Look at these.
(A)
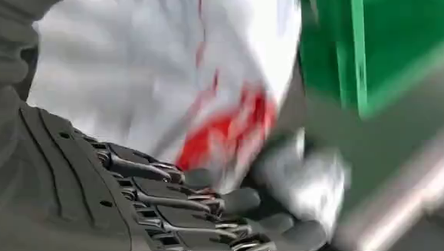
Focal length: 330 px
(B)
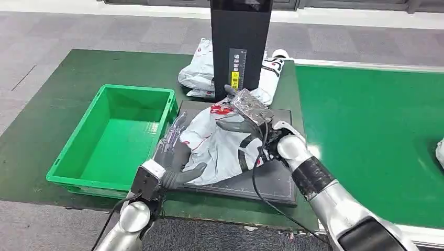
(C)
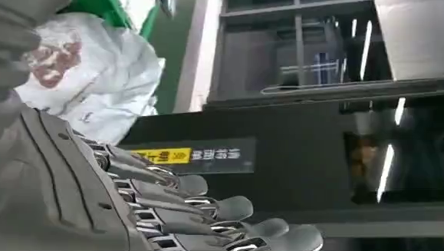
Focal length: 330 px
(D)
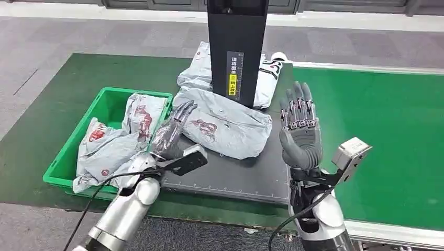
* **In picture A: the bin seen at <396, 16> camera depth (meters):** 0.49
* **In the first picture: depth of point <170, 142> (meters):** 0.36
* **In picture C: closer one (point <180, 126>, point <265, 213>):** point <265, 213>
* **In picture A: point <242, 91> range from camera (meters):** 0.39
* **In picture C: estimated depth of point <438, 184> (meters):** 0.31
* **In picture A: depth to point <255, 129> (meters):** 0.43
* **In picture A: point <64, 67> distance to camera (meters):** 0.28
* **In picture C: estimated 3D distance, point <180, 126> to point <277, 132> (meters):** 0.13
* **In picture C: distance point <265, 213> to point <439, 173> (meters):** 0.18
